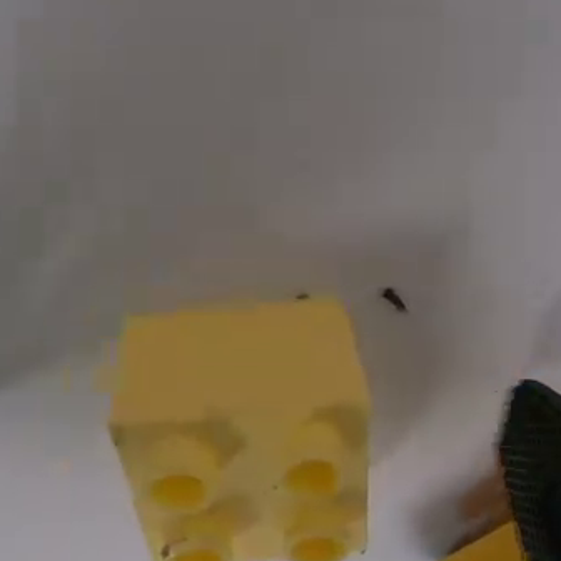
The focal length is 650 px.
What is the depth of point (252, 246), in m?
0.089
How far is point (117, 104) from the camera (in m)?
0.077
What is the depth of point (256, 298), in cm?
9.4
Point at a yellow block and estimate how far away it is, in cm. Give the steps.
Pixel: (241, 388)
Opposite edges: (117, 454), (367, 425)
Span in pixels = sqrt((367 - 117)^2 + (454 - 425)^2) = 252 px
Actual span: about 2.9 cm
Depth = focal length * actual span / span in pixels = 650 * 2.9 / 252 = 7.5 cm
